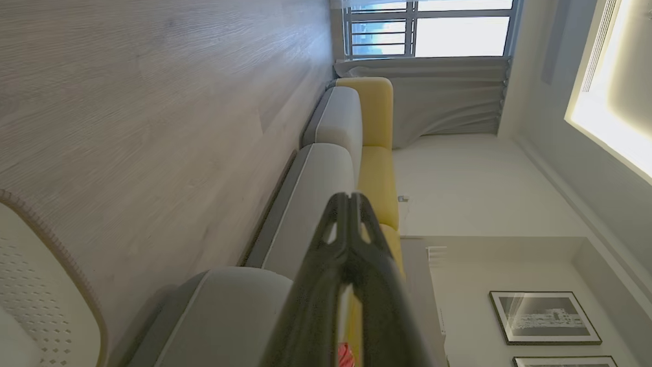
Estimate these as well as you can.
- Identify whichever of the spot at pixel (x=258, y=215) and the spot at pixel (x=238, y=259) lies farther from the camera.
- the spot at pixel (x=258, y=215)
- Depth reading at the spot at pixel (x=502, y=344)? (in metres)
- 1.97 m
- distance from camera to the spot at pixel (x=194, y=293)? (in metres)
- 0.71 m
- What's the z-distance of the spot at pixel (x=436, y=77) from the camera? (in metres)
- 3.53 m
- the camera and the spot at pixel (x=649, y=246) more than 0.99 m apart?
- yes
